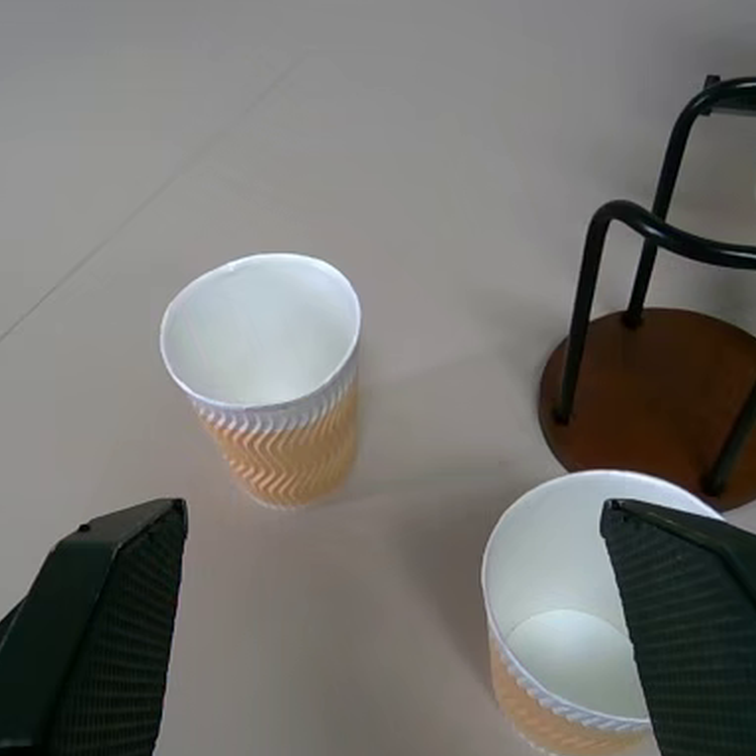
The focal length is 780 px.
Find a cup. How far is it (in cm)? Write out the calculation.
Location: (258, 341)
Edge pixels: (260, 256), (260, 501)
Size in pixels = 501 - 256 = 245 px
Real size ≈ 10.3 cm
Distance from the camera = focal length · real size / size in pixels = 780 · 10.3 / 245 = 32.8 cm
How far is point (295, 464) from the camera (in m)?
0.312
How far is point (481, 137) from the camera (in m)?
0.456
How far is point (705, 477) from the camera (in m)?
0.317
